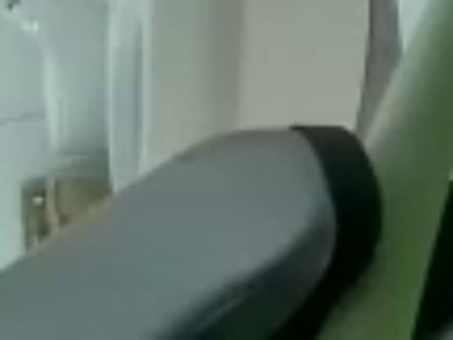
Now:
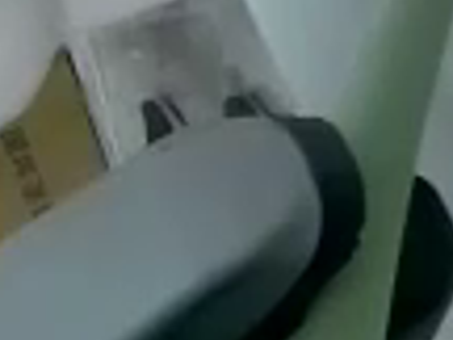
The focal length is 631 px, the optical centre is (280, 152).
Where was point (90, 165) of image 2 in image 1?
hidden
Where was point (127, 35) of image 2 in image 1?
hidden
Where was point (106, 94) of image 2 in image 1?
hidden
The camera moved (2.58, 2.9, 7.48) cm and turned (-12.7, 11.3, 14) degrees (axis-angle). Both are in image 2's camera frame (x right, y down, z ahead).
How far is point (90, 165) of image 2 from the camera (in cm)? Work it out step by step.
In image 1: hidden, so can't triangulate
Depth by eye ≈ 183.4 cm
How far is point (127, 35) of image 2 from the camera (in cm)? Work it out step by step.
In image 1: hidden, so can't triangulate
Depth by eye ≈ 145.6 cm
